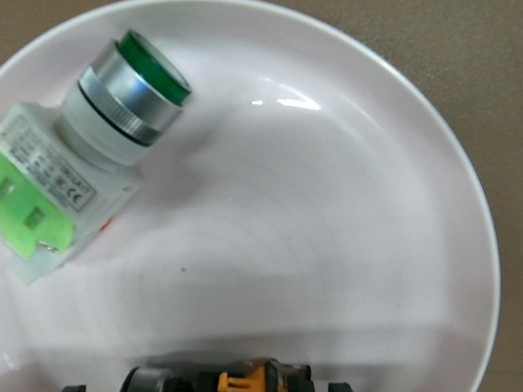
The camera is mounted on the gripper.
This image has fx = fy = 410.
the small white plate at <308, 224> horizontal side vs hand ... right
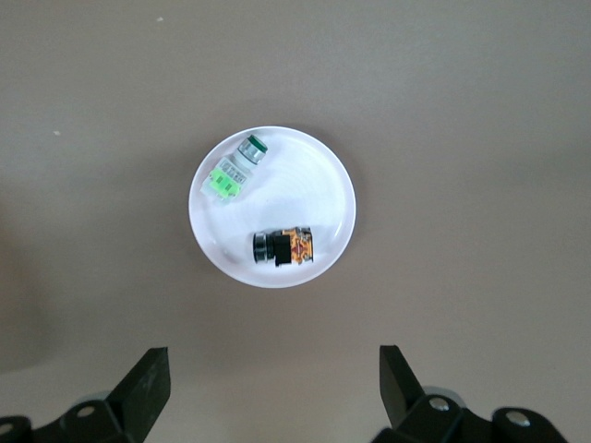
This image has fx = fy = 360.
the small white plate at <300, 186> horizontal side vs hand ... right
